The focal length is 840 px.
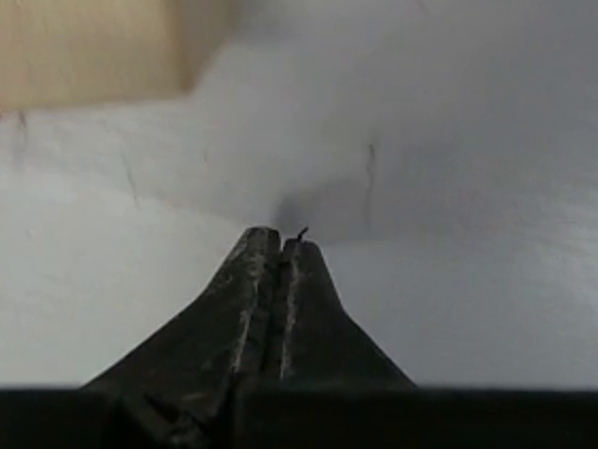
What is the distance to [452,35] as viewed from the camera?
0.136 meters

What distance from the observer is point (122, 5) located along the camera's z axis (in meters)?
0.109

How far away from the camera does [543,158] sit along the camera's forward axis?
14.4 cm

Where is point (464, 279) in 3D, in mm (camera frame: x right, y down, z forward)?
(31, 10, 159)

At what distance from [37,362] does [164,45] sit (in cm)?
9.6

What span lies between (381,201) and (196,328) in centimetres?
6.2

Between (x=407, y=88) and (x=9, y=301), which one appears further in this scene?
(x=9, y=301)

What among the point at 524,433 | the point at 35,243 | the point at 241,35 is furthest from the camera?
the point at 35,243

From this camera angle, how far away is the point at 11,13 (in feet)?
0.366

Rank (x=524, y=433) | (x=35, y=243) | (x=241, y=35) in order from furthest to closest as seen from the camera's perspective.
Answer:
(x=35, y=243)
(x=241, y=35)
(x=524, y=433)

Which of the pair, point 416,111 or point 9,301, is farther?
point 9,301

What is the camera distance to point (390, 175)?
0.491 ft

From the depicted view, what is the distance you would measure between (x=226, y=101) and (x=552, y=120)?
5.6 cm

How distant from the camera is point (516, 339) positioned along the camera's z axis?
0.537 feet

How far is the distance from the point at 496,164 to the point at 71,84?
7.4 cm

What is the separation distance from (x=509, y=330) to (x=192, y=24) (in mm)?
87

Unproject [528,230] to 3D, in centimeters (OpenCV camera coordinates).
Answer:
(4.2, 0.1, 15.2)

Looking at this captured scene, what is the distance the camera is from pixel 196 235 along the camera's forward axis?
16.1 cm

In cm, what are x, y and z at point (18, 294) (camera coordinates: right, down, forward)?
(-5.7, 1.4, 17.3)

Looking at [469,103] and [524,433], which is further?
[469,103]

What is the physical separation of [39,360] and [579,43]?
4.95 inches

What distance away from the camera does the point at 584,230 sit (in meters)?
0.151

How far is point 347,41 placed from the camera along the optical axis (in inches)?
5.45
